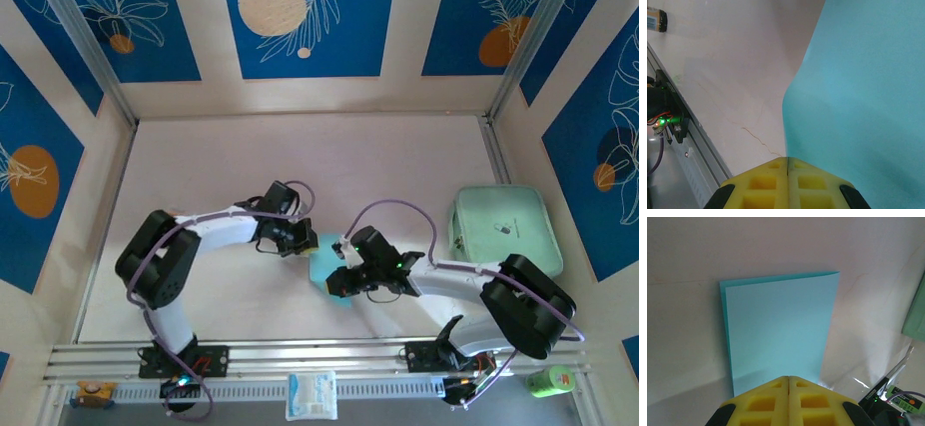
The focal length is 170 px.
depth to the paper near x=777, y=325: 12.2 centimeters.
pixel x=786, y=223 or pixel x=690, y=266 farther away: Pixel x=786, y=223.
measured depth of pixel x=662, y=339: 7.7 centimeters.
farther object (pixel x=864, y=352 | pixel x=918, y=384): Pixel x=918, y=384.
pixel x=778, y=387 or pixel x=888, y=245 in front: Pixel x=778, y=387.
